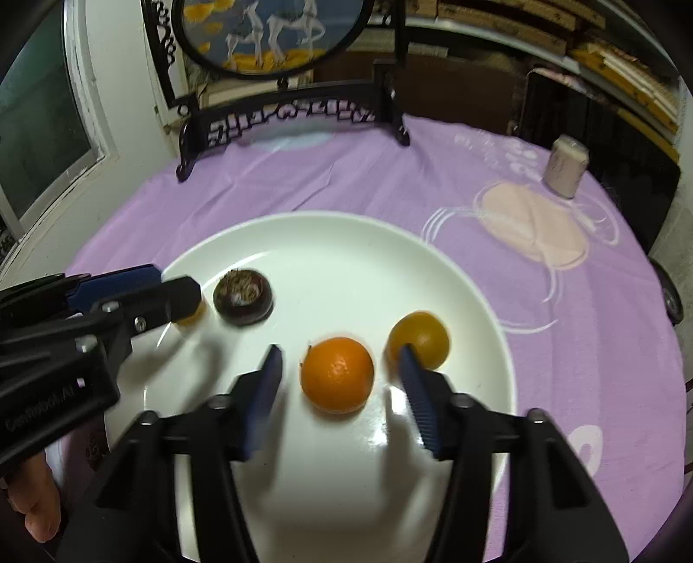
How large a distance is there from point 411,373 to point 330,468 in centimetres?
7.4

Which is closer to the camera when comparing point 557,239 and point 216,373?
point 216,373

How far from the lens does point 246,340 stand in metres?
0.170

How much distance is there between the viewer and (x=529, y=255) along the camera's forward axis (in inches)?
8.52

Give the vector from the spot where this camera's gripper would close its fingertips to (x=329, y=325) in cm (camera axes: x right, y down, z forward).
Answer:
(-1.0, -0.8, 4.6)

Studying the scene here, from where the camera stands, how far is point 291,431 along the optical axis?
133mm

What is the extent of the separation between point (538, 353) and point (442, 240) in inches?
5.20

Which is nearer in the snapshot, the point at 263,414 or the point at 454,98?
the point at 263,414

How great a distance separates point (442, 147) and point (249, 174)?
30.3 cm

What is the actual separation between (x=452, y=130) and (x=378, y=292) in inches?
17.31

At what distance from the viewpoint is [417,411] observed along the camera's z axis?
90 mm

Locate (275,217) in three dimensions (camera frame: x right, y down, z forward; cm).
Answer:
(-5.4, -5.2, 20.4)

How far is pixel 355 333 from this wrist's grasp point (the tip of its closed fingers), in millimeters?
42

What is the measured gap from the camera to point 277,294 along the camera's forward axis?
0.191 m

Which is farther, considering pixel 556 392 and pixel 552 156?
pixel 552 156

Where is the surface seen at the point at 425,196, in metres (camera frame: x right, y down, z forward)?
(0.092, -0.097, 0.278)

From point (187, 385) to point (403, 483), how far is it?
0.485 ft

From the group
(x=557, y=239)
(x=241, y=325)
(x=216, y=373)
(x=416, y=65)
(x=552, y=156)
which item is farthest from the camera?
(x=416, y=65)

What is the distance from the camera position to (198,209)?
27.3cm

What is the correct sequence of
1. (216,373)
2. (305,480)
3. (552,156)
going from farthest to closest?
(552,156) → (216,373) → (305,480)

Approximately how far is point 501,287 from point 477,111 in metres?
0.967

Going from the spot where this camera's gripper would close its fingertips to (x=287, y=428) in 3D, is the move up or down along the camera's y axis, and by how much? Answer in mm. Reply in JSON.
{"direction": "down", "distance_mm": 47}

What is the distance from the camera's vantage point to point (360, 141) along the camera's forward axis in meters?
0.390

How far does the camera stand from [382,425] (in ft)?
0.438

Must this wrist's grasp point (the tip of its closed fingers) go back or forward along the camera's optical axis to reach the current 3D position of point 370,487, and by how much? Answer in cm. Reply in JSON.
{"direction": "back", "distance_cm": 1.8}

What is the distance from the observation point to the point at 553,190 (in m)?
0.301

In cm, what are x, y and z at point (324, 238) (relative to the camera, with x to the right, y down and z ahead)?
(-1.5, -3.4, 20.4)
